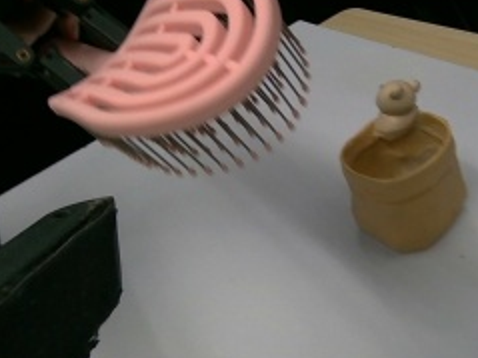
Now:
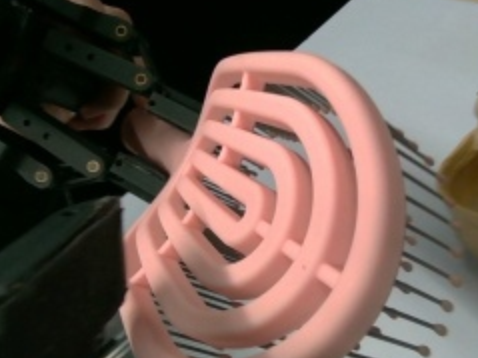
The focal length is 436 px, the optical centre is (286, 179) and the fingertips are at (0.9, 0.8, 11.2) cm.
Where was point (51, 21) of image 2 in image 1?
out of view
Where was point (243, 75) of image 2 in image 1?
out of view
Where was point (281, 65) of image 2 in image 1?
out of view
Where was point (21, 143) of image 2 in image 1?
out of view
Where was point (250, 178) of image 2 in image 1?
[183, 34]
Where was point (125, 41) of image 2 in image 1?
out of view
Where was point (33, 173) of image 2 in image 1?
out of view
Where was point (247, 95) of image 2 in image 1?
out of view
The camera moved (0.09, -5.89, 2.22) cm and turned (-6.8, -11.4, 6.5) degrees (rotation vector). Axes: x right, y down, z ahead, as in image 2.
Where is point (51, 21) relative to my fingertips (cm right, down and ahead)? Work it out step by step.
In image 1: out of view, so can't triangulate
Estimated depth ~ 18.5 cm
Right of the camera ~ -10.1 cm
Down from the camera ~ -6.8 cm
From the fingertips = (right, down, depth) - fingertips = (-10.1, -6.8, 18.5) - (0.9, 0.8, 11.2) = (-11.0, -7.6, 7.3) cm
Would closing now pinch that exact spot? no
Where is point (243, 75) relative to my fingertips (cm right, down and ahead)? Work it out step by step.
In image 1: out of view, so can't triangulate
Estimated depth ~ 12.7 cm
Right of the camera = (x - centre x) * depth / focal length = (243 - 286) * 12.7 / 436 = -1.3 cm
Down from the camera = (y - centre y) * depth / focal length = (75 - 179) * 12.7 / 436 = -3.0 cm
From the fingertips = (right, down, depth) - fingertips = (-1.3, -3.0, 12.7) - (0.9, 0.8, 11.2) = (-2.2, -3.8, 1.5) cm
Would closing now pinch that exact spot? no
